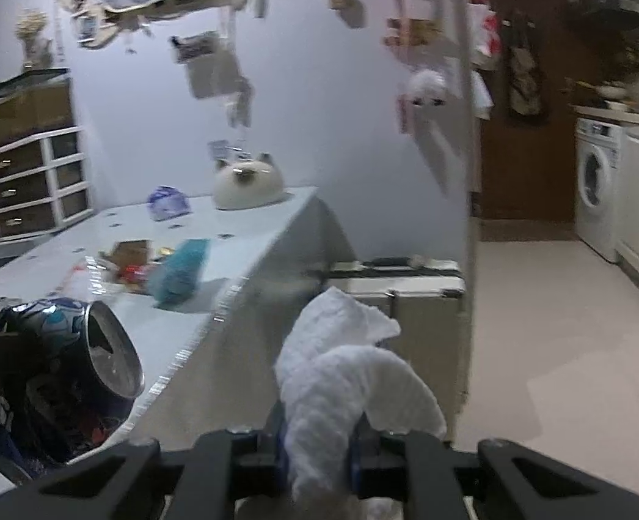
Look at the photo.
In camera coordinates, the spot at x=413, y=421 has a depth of 0.13 meters.
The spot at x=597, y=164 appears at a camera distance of 2.42 meters.
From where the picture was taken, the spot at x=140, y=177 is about 1.33 meters away.
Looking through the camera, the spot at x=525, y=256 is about 2.66 meters away.
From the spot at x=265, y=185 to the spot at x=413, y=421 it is 0.98 meters.
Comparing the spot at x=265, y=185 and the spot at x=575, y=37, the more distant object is the spot at x=575, y=37.
